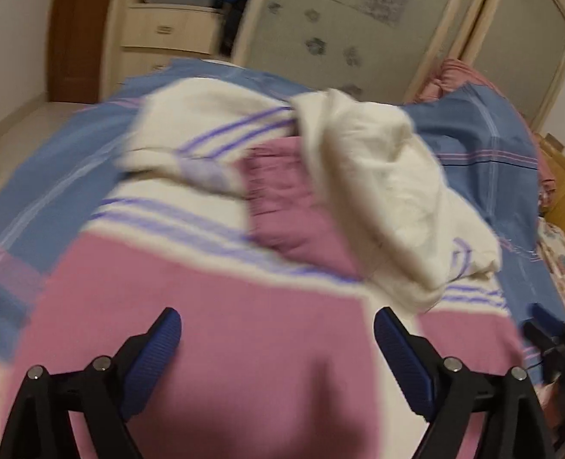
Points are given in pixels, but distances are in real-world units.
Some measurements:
how far is it point column 99, row 261 to point column 329, row 412
=> 18.0 centimetres
how far is it point column 92, row 382 to point column 499, row 297
=> 45.9 centimetres
how far is it point column 364, row 92 to point column 304, row 444
=> 115.1 centimetres
does point column 99, row 261 exceed 30 centimetres in distance from the camera
=> no
point column 329, row 412 vs point column 499, row 297, which is further away
=> point column 499, row 297
what depth is point column 92, row 382 at
=> 5.4 centimetres
Range to point column 364, row 92?
=> 96.6 centimetres
camera distance: point column 417, row 240 less than point column 304, row 444?
=> no
